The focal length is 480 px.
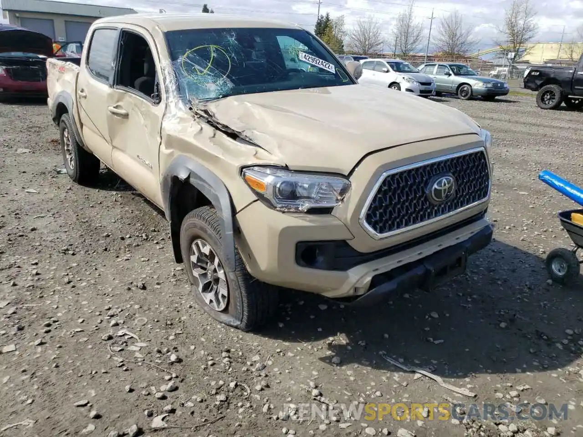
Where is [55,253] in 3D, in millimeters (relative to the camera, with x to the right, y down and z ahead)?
(-2098, 314, 4250)

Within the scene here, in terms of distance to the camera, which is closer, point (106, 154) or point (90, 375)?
point (90, 375)

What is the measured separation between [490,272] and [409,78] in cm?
1485

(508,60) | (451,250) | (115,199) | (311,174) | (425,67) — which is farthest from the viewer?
(508,60)

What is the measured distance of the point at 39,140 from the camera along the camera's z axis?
854 cm

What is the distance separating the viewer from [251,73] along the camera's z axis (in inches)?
147

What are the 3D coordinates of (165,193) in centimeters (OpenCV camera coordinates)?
(-88, -17, 335)

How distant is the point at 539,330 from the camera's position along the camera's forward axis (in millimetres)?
3279

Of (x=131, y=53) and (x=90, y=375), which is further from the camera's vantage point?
(x=131, y=53)

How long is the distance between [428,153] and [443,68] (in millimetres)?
19214

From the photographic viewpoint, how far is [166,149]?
3.34 meters

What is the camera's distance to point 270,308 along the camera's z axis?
3053 millimetres

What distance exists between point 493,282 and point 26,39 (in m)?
13.7

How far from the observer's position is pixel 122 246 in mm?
4480

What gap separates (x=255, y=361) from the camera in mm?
2953

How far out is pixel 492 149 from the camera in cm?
890

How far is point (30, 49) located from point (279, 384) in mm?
13807

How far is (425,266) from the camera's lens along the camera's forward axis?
284 centimetres

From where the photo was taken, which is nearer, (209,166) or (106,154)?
(209,166)

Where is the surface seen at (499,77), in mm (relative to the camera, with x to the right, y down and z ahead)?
(14418, -9785, 33094)

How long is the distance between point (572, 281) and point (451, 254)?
5.01 ft

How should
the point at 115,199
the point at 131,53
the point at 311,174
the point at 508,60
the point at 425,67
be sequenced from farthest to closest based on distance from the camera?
the point at 508,60 > the point at 425,67 > the point at 115,199 > the point at 131,53 > the point at 311,174

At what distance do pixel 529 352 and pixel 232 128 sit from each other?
7.70ft
